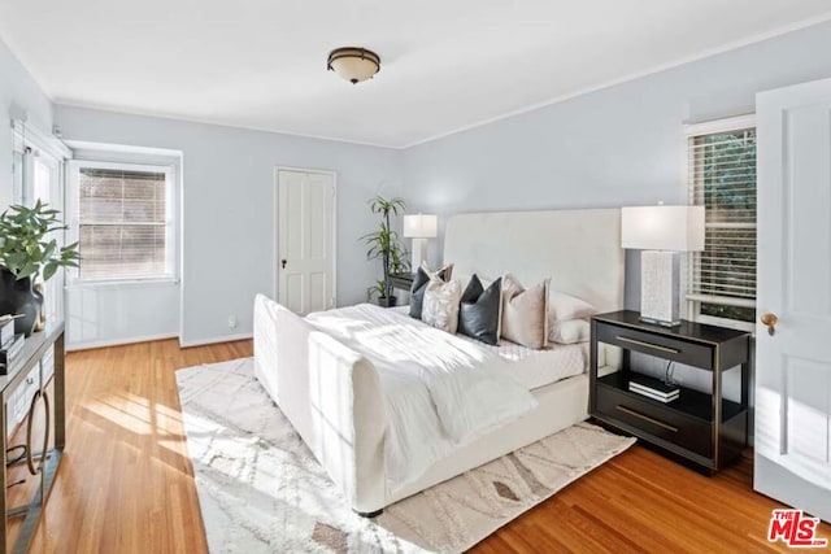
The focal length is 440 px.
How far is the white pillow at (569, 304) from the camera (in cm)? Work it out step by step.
Edge pixels: (548, 305), (595, 311)
True size ≈ 35.7 cm
Size in pixels = √((595 − 548)² + (311 − 305)²) = 47 px
Distance = focal length × true size ÷ size in pixels = 440 × 35.7 ÷ 47 = 334.2 cm
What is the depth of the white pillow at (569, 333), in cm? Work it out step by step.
Edge pixels: (548, 336), (589, 329)
True size ≈ 29.0 cm
Size in pixels = √((589 − 548)² + (336 − 329)²) = 42 px
Distance = focal length × true size ÷ size in pixels = 440 × 29.0 ÷ 42 = 303.8 cm
